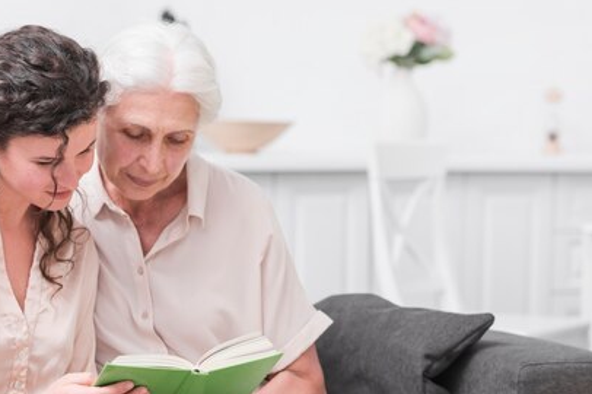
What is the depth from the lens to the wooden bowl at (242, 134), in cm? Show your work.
Edges: (204, 130), (286, 130)
True span across the view ≈ 25.4 cm
Span in pixels = 286 - 204 = 82 px
Focal length ≈ 1360 px
Distance from the camera = focal length × true span / span in pixels = 1360 × 25.4 / 82 = 421.3 cm
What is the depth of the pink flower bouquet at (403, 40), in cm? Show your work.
Edges: (364, 52), (448, 30)
True span across the view ≈ 27.6 cm
Span in pixels = √((448 - 364)² + (52 - 30)²) = 87 px
Distance from the camera = focal length × true span / span in pixels = 1360 × 27.6 / 87 = 431.4 cm
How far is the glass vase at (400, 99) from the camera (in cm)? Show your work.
Edges: (402, 68), (402, 141)
True span across the view ≈ 23.9 cm
Span in pixels = 141 - 68 = 73 px
Distance from the camera = focal length × true span / span in pixels = 1360 × 23.9 / 73 = 445.3 cm
